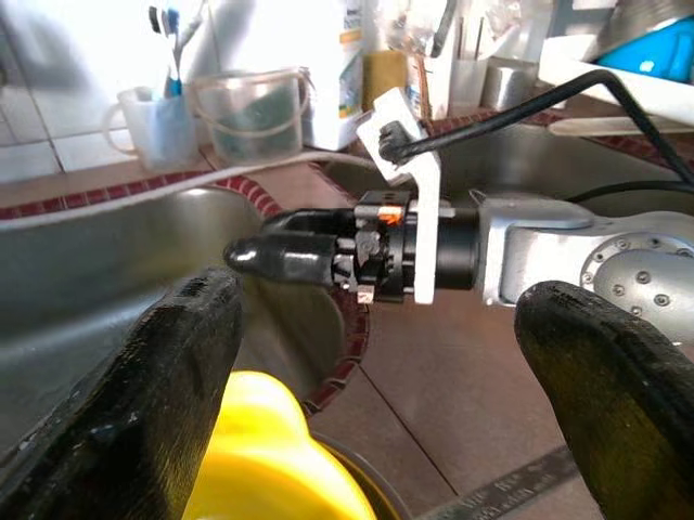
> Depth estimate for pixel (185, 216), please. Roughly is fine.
About 481 millimeters.
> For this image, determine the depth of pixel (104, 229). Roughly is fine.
447 millimeters or so.
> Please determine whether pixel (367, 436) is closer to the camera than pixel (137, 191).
Yes
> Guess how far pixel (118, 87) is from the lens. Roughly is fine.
It's about 470 millimeters away.
